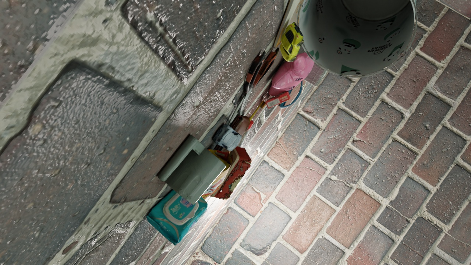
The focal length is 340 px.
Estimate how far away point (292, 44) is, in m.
0.722
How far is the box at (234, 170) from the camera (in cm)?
105.8
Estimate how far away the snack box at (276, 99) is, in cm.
109.4
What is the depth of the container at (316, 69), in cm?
108.3
